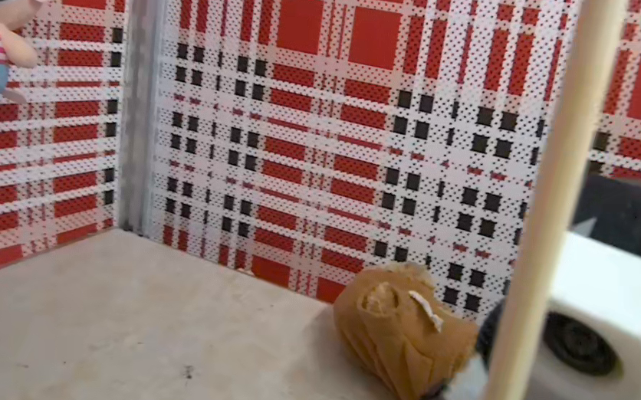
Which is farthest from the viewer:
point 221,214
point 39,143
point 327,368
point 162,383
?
point 221,214

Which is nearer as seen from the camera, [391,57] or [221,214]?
[391,57]

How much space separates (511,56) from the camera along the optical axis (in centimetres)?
60.2

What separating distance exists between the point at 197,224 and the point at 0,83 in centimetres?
35.8

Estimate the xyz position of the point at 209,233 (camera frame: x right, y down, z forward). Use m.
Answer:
(-0.168, 0.045, 0.859)

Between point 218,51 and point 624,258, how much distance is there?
745 millimetres

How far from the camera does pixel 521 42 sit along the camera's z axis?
0.594 metres

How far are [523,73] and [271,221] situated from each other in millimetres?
417

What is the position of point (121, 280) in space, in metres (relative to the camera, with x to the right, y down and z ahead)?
(-0.241, 0.090, 0.696)

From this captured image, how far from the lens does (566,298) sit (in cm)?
10.4

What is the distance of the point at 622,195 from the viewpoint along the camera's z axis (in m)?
0.120

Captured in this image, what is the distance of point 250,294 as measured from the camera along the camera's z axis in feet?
2.289

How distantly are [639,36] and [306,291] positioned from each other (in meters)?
0.554

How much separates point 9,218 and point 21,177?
5.1 cm

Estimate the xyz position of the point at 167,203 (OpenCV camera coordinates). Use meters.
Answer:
(-0.240, 0.001, 0.884)

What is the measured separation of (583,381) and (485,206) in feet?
1.857

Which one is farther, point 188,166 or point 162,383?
point 188,166

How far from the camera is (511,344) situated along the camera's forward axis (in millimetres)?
65

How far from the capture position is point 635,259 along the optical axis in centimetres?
10.5

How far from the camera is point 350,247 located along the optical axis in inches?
29.78

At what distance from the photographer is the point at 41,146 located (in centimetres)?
74.9

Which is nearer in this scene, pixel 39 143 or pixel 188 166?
pixel 39 143

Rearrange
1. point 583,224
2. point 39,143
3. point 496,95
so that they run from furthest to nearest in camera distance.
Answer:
1. point 39,143
2. point 496,95
3. point 583,224
